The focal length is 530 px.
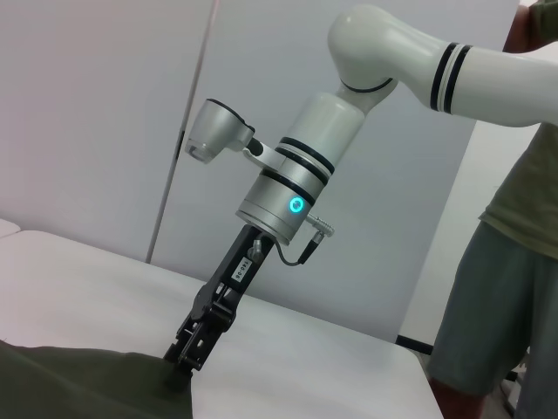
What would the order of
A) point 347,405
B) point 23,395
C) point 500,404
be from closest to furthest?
point 23,395 → point 347,405 → point 500,404

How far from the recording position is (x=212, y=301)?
45.4 centimetres

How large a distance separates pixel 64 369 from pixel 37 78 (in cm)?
46.2

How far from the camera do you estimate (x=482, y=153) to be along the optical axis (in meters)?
2.180

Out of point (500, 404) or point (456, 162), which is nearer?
point (456, 162)

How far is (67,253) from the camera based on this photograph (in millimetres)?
722

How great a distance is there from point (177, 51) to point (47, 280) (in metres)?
0.345

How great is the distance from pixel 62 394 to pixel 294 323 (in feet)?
1.188

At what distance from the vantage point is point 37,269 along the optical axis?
2.112ft

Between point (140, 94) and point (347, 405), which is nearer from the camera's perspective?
point (347, 405)

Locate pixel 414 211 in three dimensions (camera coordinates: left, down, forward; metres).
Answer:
(-0.201, -0.002, 0.757)

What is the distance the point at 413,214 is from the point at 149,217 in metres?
0.380

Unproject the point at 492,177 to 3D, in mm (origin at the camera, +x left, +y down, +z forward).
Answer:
(-898, -145, 2196)

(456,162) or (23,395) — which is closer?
(23,395)

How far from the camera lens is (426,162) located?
0.745 metres

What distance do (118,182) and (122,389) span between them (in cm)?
38.9

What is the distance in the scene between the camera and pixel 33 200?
78.0 cm

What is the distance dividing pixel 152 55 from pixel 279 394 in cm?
47.8

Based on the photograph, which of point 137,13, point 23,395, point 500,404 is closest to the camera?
point 23,395

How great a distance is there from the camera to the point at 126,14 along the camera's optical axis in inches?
28.53

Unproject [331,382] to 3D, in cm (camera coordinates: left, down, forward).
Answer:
(-6.4, 18.6, 58.3)

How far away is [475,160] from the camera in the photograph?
2.188 metres

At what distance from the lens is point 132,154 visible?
759 mm
